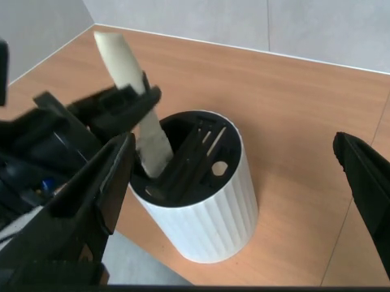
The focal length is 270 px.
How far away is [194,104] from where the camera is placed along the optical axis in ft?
2.295

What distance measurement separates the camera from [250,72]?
730 millimetres

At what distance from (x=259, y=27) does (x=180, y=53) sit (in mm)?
271

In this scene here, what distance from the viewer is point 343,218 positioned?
426 mm

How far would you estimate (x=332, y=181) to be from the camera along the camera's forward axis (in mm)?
471

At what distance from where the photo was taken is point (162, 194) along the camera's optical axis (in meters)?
0.305

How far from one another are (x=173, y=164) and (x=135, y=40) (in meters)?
0.783

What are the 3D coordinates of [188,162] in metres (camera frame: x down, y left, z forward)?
(0.020, 0.006, 0.327)

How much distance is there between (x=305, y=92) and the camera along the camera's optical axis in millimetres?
630

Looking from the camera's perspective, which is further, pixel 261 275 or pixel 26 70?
pixel 26 70

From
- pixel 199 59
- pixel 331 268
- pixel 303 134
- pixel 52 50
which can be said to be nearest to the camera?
pixel 331 268

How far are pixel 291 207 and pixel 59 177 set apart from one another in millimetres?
370

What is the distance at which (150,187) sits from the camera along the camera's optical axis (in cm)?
31.4

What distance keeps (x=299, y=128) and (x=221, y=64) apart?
32.9 centimetres

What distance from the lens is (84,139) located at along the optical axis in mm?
237

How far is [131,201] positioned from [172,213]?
0.883 feet

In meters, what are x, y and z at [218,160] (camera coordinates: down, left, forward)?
(0.017, -0.029, 0.317)

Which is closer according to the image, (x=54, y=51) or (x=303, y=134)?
(x=303, y=134)

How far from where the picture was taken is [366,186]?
0.096m

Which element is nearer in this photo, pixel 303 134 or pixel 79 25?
pixel 303 134

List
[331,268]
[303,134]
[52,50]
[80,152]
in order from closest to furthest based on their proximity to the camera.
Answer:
[80,152] < [331,268] < [303,134] < [52,50]

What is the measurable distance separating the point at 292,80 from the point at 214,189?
488 mm

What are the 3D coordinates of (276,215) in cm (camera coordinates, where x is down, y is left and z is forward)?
(12.2, -14.4, 46.0)
